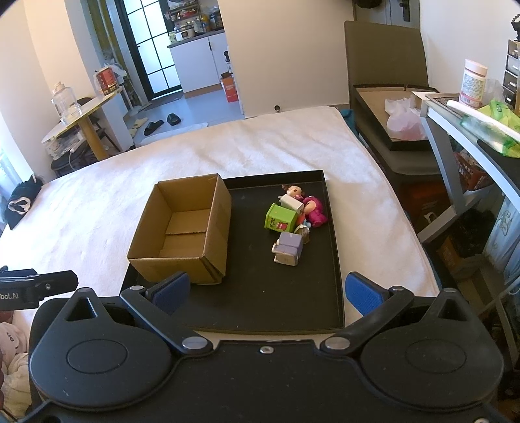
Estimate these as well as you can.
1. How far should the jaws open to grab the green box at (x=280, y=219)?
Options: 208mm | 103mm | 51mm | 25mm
51mm
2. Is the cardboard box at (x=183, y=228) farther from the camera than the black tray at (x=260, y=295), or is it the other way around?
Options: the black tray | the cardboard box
the cardboard box
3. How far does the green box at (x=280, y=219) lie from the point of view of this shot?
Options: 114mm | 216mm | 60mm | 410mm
410mm
